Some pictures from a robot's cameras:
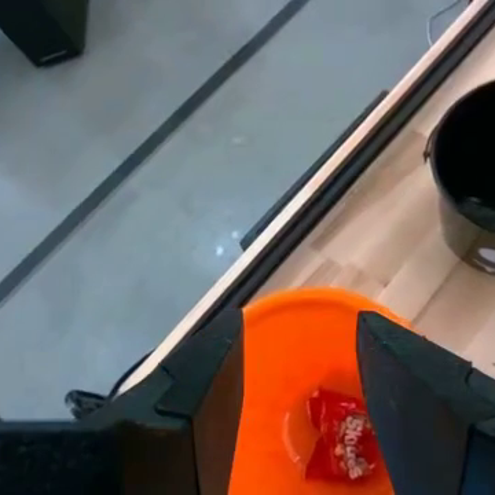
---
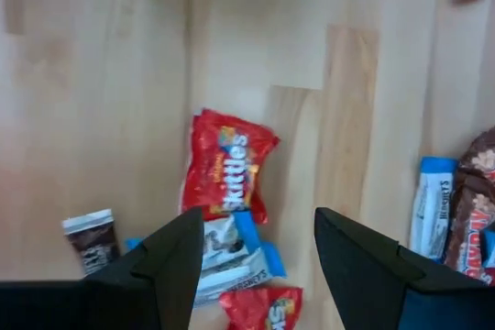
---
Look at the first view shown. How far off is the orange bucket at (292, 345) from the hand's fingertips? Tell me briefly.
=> Approximately 25.4 cm.
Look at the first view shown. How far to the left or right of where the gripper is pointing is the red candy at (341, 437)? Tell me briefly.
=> Best guess: 5.5 cm right.
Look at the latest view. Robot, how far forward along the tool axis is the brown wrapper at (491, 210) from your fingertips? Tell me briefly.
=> Estimated 11.3 cm.
